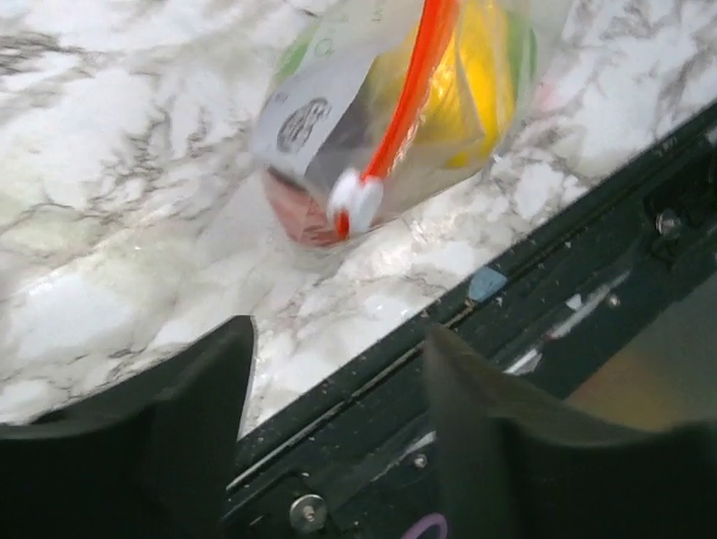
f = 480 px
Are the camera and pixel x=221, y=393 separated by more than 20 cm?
no

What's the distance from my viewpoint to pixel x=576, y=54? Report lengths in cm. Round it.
43 cm

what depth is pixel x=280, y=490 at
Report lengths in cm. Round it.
36 cm

